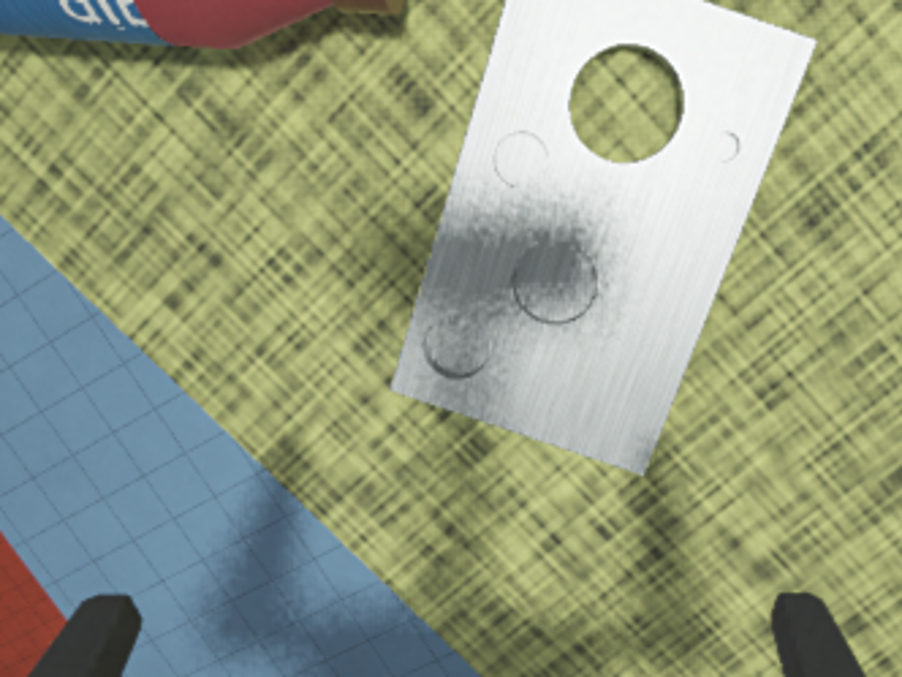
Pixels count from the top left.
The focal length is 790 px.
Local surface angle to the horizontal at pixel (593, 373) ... 0 deg
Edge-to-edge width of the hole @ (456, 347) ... 1.9 cm
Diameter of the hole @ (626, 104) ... 3.0 cm
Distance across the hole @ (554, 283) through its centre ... 2.3 cm
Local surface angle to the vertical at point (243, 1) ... 34 deg
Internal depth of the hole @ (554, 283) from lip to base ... 0.5 cm
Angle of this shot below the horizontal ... 73 deg
